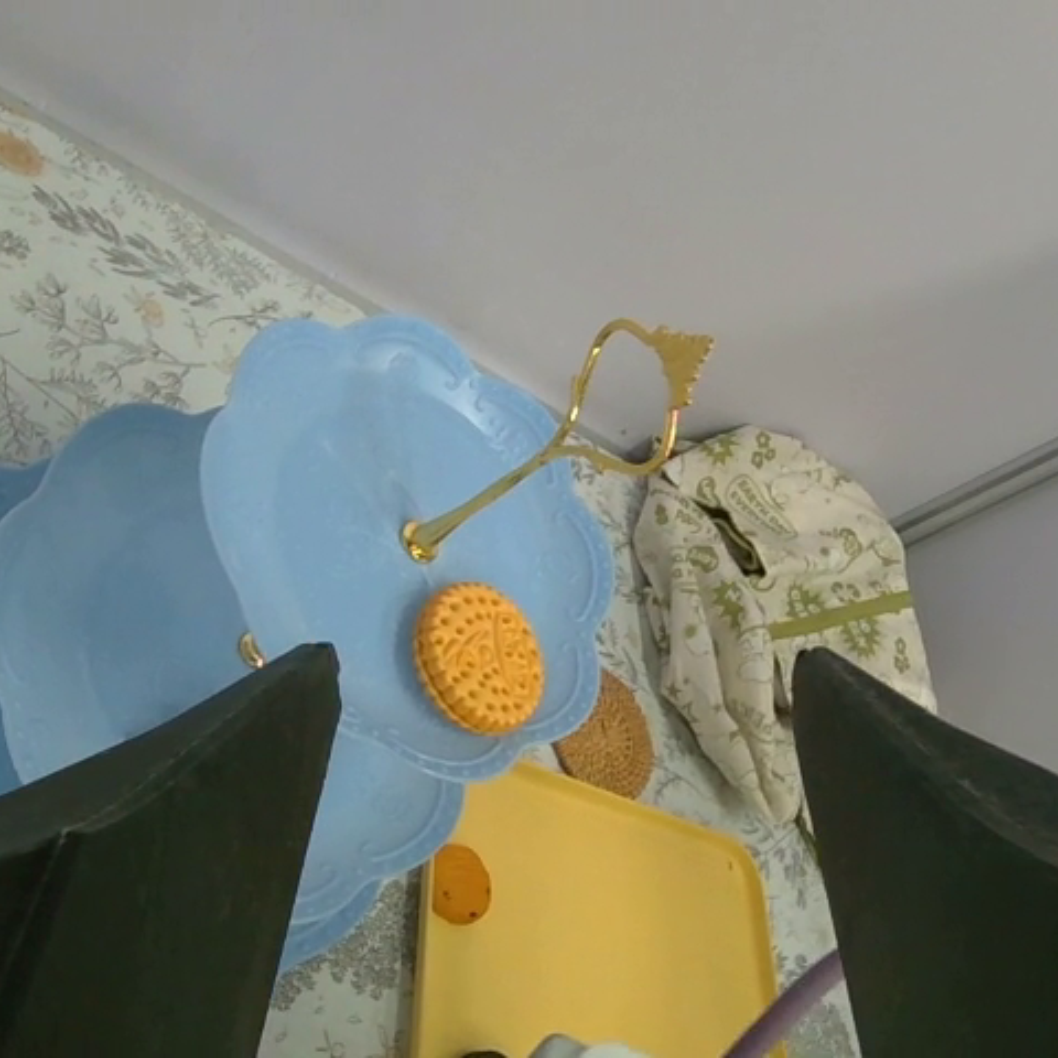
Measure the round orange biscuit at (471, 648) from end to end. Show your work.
Real span ≈ 4.8 cm
Endpoints: (442, 589), (512, 729)
Apparent span = √((512 − 442)² + (729 − 589)²) = 157 px
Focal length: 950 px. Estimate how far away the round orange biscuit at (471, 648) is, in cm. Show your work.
Distance = focal length × real span / apparent span = 950 × 4.8 / 157 = 29.0 cm
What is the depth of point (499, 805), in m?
0.556
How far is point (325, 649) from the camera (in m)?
0.144
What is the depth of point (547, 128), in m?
0.599
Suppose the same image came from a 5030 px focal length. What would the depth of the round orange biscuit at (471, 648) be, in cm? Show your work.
Distance = focal length × real span / apparent span = 5030 × 4.8 / 157 = 153.8 cm
